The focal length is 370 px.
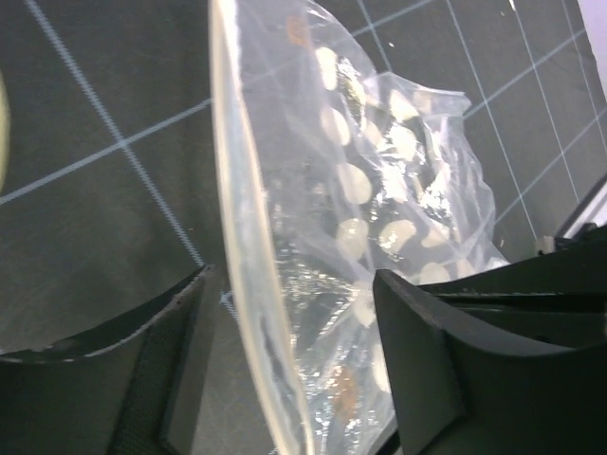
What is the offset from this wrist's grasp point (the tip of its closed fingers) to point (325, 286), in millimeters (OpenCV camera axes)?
(17, 19, 94)

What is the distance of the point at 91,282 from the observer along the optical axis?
198 millimetres

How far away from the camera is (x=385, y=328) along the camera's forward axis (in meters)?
0.129

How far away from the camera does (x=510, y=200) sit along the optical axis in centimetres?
38.7

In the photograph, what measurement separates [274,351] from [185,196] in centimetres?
11.5

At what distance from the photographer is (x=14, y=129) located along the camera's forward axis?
0.183 meters

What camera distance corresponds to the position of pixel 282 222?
23.9 centimetres

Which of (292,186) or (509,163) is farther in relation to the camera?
(509,163)

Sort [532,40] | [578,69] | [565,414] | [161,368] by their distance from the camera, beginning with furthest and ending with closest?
[578,69] > [532,40] > [161,368] > [565,414]

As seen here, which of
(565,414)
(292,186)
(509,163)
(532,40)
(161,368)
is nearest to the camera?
(565,414)

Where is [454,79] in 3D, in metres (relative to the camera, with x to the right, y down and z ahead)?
(0.141, -0.141, 0.345)

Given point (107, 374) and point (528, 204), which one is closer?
point (107, 374)

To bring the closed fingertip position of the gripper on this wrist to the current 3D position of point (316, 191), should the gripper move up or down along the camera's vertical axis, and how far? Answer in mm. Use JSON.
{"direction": "up", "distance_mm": 44}

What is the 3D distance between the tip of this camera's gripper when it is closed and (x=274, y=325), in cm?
2.4

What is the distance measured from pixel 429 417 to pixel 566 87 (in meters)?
0.510

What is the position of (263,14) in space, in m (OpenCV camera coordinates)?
(-0.027, -0.142, 0.244)

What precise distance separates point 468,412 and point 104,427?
0.213 feet

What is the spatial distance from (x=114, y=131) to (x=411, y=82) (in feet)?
0.776

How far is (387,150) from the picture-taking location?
0.974 ft

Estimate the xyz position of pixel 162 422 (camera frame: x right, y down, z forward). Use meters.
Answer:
(-0.033, 0.045, 0.087)

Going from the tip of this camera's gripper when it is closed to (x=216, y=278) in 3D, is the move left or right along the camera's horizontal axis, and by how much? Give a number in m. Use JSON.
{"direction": "left", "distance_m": 0.031}

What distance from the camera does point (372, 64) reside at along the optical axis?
0.295 metres

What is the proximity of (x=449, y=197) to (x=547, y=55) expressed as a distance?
25.0 centimetres

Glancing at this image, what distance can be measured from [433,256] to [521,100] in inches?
8.71

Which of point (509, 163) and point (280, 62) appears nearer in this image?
point (280, 62)

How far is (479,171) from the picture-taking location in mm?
361

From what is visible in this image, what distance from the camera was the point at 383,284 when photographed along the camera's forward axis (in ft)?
0.426
